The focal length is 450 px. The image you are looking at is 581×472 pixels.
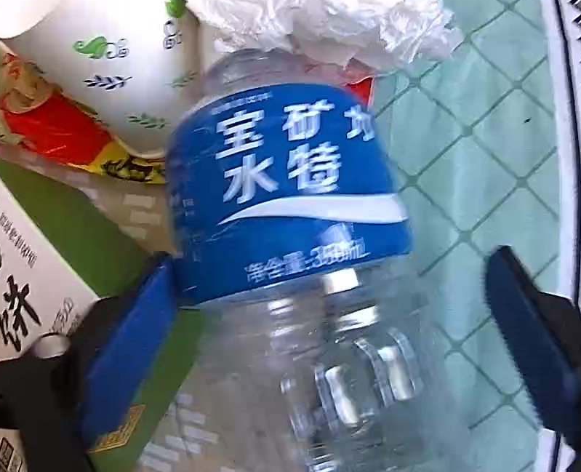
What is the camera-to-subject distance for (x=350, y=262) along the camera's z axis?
9.8 cm

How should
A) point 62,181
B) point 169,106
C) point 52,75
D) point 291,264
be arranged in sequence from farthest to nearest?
point 62,181, point 169,106, point 52,75, point 291,264

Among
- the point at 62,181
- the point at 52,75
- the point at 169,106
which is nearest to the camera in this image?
the point at 52,75

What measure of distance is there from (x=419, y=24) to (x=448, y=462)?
0.462 ft

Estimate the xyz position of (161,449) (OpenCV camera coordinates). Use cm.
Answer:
(-5.4, 9.1, 16.6)

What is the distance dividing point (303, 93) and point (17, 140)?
14.8cm

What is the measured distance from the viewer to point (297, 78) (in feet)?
0.346

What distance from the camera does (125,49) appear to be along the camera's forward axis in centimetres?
11.7

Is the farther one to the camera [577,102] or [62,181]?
[62,181]

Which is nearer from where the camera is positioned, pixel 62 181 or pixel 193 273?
pixel 193 273

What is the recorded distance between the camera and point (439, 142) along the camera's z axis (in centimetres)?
14.4

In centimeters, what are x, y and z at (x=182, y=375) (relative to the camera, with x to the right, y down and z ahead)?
(-4.1, 5.4, 16.1)

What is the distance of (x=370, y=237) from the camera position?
10.0 centimetres

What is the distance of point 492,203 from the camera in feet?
0.447

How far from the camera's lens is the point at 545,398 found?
0.250 ft

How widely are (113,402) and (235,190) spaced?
0.053 meters

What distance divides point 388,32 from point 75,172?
159 millimetres

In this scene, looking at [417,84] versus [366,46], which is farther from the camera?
[417,84]

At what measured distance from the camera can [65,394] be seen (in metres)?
0.071

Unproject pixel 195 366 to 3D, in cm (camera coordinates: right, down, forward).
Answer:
(-3.6, 5.1, 16.5)

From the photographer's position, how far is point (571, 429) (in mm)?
66

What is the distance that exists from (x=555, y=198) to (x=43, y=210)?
0.170 metres

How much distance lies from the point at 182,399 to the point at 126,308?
0.295 feet
